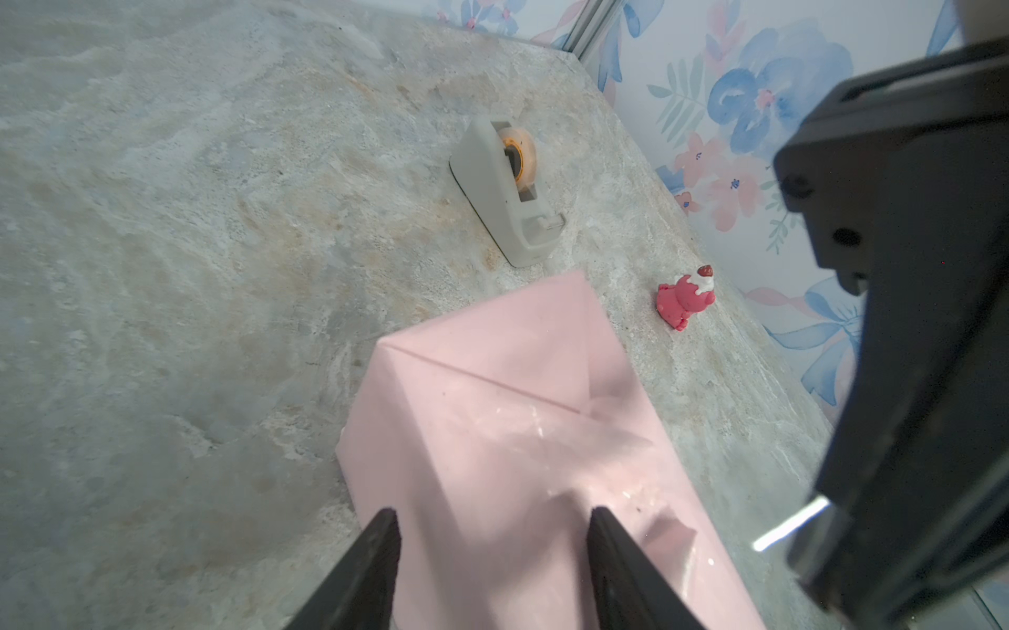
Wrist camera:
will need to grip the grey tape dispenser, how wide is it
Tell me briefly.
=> Looks like 0.059 m.
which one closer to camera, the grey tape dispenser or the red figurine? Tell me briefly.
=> It looks like the grey tape dispenser is nearer.
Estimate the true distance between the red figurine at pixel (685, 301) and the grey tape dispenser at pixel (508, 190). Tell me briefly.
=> The distance is about 0.212 m.
